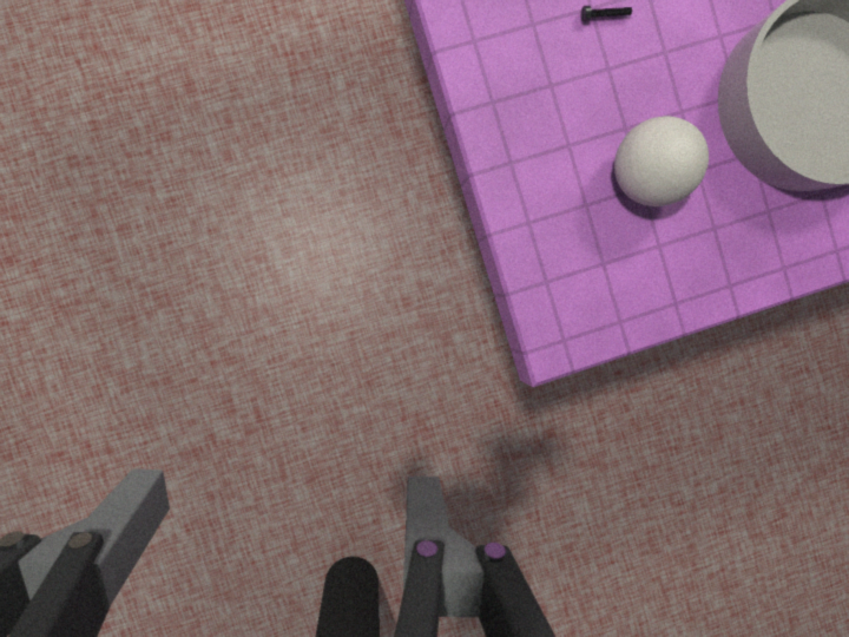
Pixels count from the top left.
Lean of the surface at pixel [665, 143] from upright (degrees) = 66
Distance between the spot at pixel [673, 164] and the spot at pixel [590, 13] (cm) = 9.4
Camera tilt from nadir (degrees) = 6
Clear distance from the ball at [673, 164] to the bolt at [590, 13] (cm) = 6.0
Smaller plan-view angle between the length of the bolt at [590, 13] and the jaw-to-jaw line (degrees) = 7
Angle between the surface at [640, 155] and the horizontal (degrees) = 52
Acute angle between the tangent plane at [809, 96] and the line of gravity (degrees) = 90
